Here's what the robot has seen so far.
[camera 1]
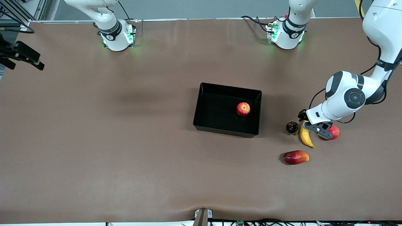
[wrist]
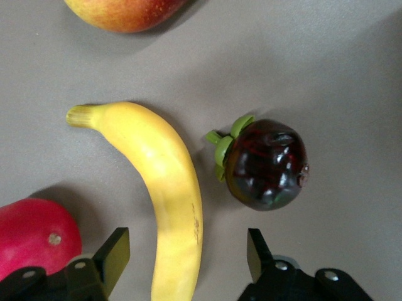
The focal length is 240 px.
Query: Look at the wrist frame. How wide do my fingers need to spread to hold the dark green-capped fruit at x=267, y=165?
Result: 5.1 cm
